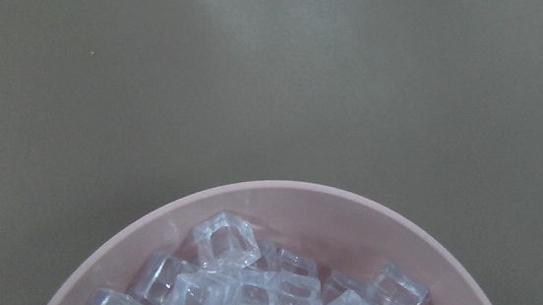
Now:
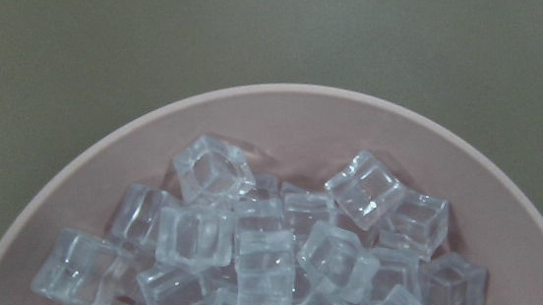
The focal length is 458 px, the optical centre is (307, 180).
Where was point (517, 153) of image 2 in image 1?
[508, 212]
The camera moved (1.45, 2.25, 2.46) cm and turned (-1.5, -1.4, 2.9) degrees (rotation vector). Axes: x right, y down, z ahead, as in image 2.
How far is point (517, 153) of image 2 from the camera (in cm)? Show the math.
Same point in image 1: (508, 212)
Lens distortion: small
Corrected for the turn = (508, 212) rotated by (1.5, 1.4, -2.9) degrees = (522, 190)
Disparity in y = 190 - 153 = 37 px
Pixels from centre = 190 - 180 = 10 px
Depth = (focal length · move down - pixels from centre · move ahead) / disparity = (458 · 2.25 - 10 · 2.46) / 37 = (1030.5 - 24.6) / 37 = 1005.9 / 37 = 27.2 cm
